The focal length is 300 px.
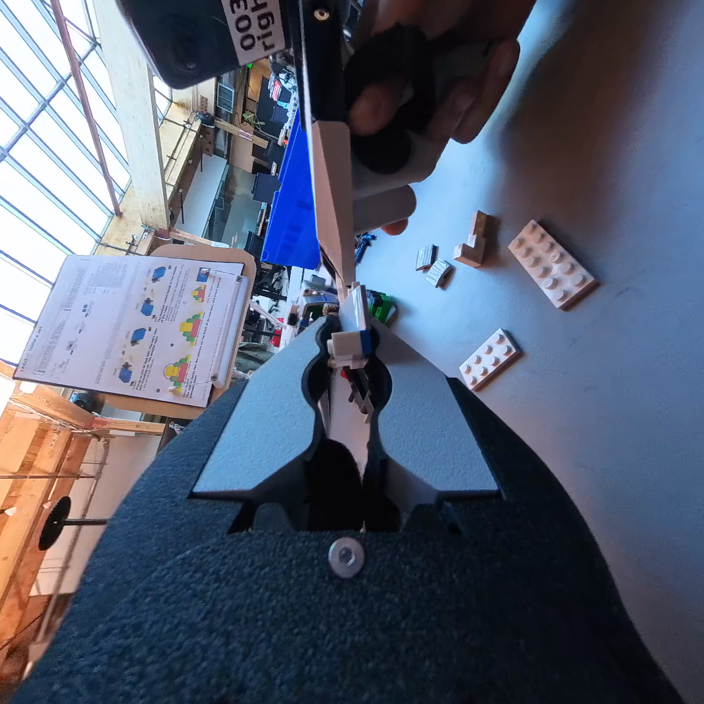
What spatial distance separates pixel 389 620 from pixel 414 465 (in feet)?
0.10

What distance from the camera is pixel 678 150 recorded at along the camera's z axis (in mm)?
100

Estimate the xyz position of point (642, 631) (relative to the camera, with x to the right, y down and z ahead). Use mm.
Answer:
(82, 79, 83)

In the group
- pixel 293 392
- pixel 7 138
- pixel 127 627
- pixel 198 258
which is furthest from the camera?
pixel 7 138

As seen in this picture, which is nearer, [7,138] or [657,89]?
[657,89]

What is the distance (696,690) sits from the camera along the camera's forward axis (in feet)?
0.24

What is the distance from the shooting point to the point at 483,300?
0.541 feet

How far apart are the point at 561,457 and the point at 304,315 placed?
0.24m

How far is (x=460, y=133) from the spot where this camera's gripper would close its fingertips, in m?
0.13

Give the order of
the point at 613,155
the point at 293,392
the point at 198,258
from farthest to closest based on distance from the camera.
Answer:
the point at 198,258
the point at 613,155
the point at 293,392

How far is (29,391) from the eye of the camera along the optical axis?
3.66 meters

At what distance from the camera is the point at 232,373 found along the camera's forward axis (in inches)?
21.89

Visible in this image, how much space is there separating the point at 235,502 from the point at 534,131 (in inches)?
8.47

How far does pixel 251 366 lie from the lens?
3714 mm

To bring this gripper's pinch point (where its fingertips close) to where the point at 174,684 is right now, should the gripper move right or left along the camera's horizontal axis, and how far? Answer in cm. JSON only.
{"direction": "left", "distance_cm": 2.3}

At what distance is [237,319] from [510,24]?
509mm

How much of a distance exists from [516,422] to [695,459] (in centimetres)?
5.4

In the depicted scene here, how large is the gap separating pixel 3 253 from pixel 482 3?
7160 millimetres

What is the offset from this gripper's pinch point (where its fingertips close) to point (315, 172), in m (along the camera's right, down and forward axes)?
(-0.016, -0.063, -0.026)

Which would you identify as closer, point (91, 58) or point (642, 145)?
point (642, 145)

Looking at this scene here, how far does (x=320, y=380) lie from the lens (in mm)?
103

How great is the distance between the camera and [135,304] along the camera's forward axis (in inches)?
23.13

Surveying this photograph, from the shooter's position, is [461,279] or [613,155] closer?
[613,155]

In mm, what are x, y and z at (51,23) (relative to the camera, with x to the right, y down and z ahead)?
(-4397, -4804, 4317)

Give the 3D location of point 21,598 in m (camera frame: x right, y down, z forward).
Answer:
(-4.982, 3.715, 4.457)

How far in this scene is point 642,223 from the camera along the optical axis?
104 mm

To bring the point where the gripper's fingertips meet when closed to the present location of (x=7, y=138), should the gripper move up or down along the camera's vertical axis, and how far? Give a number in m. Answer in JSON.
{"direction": "up", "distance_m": 3.133}
